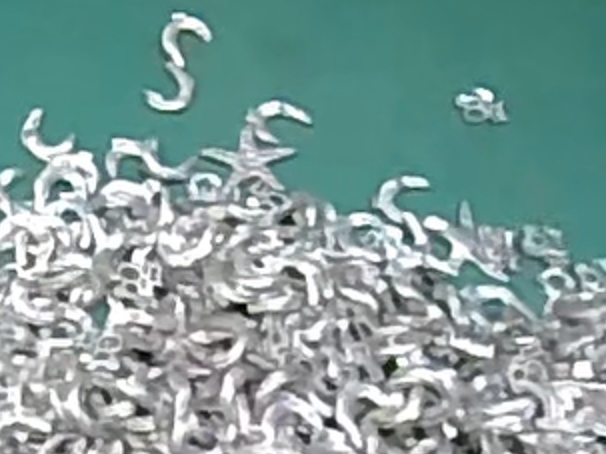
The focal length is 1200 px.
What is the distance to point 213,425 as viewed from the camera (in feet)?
1.067

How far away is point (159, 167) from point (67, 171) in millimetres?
29

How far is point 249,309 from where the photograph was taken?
341 mm

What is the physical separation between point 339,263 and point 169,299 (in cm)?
5.4

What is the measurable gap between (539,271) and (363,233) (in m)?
0.055

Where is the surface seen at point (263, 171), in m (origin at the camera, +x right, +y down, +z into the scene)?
(-0.013, -0.018, 0.386)

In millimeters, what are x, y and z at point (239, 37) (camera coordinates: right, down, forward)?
(-22, -64, 410)

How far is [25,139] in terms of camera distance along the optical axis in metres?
0.374

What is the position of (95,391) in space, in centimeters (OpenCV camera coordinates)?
(-5.6, 4.4, 31.9)

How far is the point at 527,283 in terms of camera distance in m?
0.385

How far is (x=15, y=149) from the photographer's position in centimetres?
37.2

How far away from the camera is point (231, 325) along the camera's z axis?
1.112 feet

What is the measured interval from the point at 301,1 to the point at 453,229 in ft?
0.319

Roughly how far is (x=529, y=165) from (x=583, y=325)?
0.061 meters

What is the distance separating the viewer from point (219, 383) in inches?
12.98

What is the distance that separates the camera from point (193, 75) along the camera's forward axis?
400mm

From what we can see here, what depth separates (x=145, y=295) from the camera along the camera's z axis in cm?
34.9
